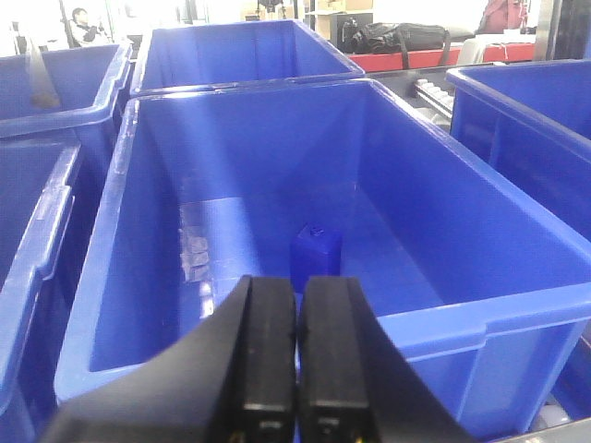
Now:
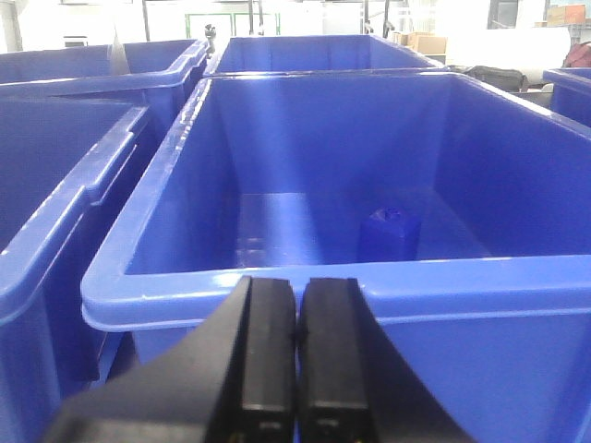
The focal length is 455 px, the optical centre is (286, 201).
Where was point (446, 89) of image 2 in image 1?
[361, 96]
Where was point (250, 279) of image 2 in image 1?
on the gripper
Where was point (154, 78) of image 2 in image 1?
[82, 116]
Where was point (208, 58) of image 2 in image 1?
[132, 67]
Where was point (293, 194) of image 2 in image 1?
[229, 199]
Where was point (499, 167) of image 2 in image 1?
[407, 175]
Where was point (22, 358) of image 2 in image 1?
[10, 441]
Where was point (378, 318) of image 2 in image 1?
hidden
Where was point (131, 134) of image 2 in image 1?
[68, 188]
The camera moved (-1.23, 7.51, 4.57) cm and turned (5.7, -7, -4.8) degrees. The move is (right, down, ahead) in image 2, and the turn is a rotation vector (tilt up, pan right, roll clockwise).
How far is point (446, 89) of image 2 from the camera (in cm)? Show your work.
Match in image 1: (361, 96)
Lens distortion: small
Without the rotation = (361, 96) rotated by (-5.7, 7, 4.8) degrees = (425, 149)
Disparity in y = 149 − 89 = 60 px
Pixels from centre = 149 − 201 = -52 px
Depth = (focal length × move down − pixels from centre × move ahead) / disparity = (455 × 7.51 − (-52) × 4.57) / 60 = (3417.05 − (-237.64)) / 60 = 3654.69 / 60 = 60.9 cm
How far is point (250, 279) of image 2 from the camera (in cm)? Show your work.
Match in image 1: it moves with the camera, so can't triangulate
Depth ≈ 11.9 cm
